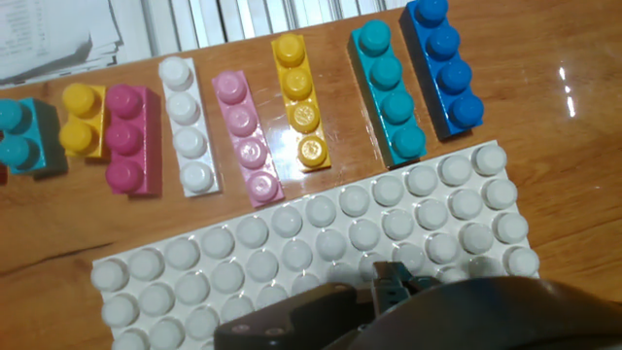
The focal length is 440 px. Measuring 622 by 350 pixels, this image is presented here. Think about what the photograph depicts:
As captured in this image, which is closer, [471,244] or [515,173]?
[471,244]

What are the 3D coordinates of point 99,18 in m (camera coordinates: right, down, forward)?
(-0.207, -0.150, 0.419)

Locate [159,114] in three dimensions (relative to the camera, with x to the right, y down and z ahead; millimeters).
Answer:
(-151, -60, 421)

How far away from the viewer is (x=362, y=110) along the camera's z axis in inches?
16.94

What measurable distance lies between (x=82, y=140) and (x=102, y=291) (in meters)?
0.129

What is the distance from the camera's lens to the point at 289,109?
40.6 cm

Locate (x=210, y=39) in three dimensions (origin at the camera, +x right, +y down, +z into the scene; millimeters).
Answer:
(-105, -136, 434)

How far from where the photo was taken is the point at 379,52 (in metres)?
0.389

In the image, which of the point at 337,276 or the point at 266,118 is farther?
the point at 266,118

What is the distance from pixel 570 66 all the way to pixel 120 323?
0.485 m

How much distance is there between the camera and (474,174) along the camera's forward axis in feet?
1.324

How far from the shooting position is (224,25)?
435 millimetres

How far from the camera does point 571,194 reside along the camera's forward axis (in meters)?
0.432

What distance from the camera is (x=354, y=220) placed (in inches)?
15.76

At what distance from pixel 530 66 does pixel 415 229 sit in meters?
0.202

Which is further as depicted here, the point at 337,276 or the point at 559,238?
the point at 559,238

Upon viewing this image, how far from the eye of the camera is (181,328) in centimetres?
38.4

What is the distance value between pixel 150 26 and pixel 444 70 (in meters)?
0.284

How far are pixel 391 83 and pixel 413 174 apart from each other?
0.083m

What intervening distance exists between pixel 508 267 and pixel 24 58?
488 mm

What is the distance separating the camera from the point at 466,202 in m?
0.391
